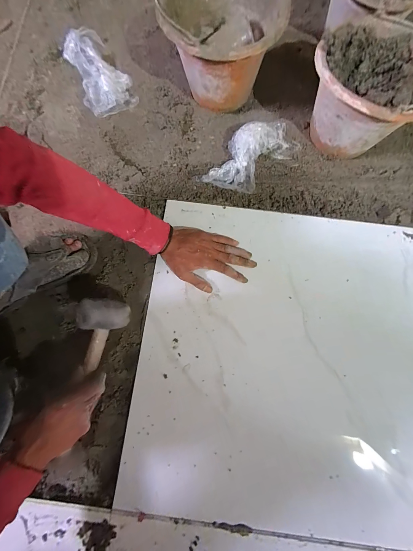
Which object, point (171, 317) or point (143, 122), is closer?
point (171, 317)

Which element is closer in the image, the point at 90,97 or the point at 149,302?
the point at 149,302

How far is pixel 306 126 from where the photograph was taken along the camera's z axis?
58.2 cm

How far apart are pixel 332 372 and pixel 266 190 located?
419 millimetres

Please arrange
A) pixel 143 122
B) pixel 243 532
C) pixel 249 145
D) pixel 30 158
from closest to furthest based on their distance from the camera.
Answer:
pixel 30 158
pixel 243 532
pixel 249 145
pixel 143 122

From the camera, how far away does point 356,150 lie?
521mm

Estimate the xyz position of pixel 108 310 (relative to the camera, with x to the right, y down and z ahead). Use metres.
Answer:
(-0.169, 0.061, 0.406)

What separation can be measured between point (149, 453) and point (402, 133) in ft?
3.095

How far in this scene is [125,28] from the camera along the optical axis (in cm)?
68.4

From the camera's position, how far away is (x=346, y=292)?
18.34 inches

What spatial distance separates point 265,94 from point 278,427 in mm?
904

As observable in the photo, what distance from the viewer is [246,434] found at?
1.382ft

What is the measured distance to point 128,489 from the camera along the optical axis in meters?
0.409

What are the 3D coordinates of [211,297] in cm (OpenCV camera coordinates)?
(1.1, 4.6, 47.6)

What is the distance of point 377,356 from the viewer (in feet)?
1.412

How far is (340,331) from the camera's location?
44.9cm

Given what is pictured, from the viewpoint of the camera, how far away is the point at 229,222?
0.508 m

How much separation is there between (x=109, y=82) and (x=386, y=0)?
0.649 m

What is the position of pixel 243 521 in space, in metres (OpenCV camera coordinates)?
(0.066, 0.432, 0.391)

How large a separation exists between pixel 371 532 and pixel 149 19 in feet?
4.227

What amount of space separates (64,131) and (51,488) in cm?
78.4

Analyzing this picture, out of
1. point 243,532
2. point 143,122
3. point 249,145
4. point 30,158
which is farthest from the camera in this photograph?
point 143,122

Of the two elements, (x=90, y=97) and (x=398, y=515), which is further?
(x=90, y=97)
